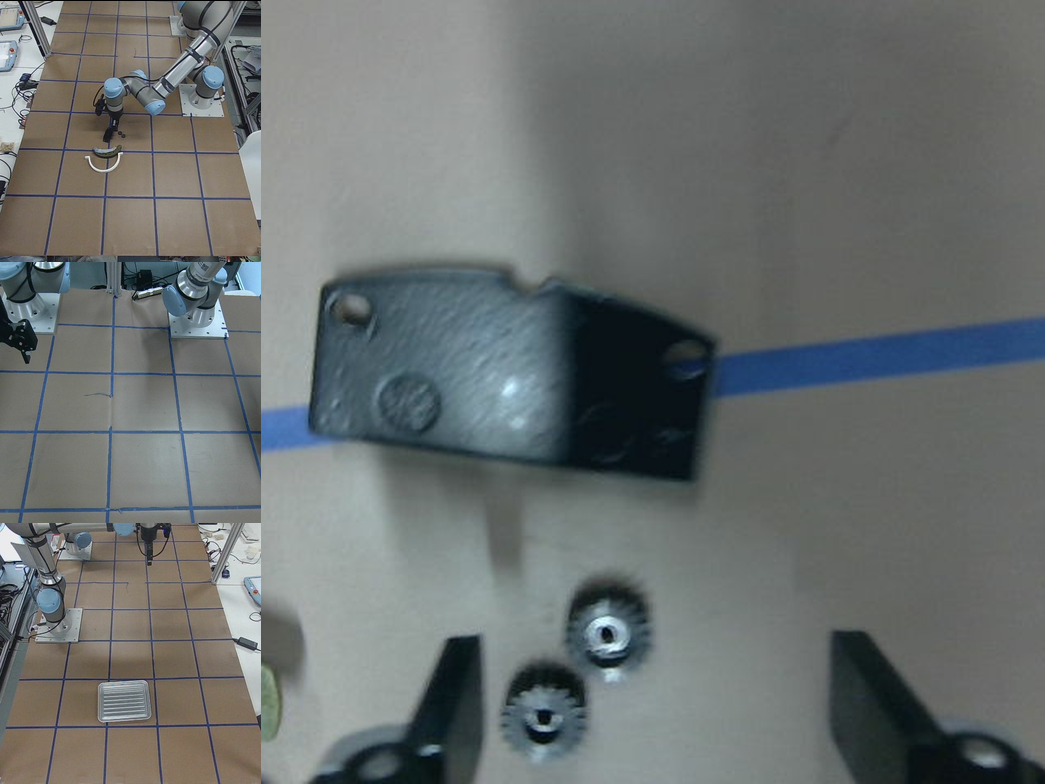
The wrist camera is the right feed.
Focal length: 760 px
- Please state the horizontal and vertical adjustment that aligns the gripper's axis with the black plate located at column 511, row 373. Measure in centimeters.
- 3.1 centimetres to the left, 6.1 centimetres up
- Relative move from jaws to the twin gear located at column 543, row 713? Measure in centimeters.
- 2.6 centimetres to the left, 2.6 centimetres down, 2.8 centimetres forward
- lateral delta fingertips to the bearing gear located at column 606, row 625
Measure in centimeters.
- 1.0 centimetres to the left
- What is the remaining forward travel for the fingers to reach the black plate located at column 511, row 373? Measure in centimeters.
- about 1.4 centimetres
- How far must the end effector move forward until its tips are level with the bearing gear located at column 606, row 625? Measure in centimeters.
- about 2.8 centimetres
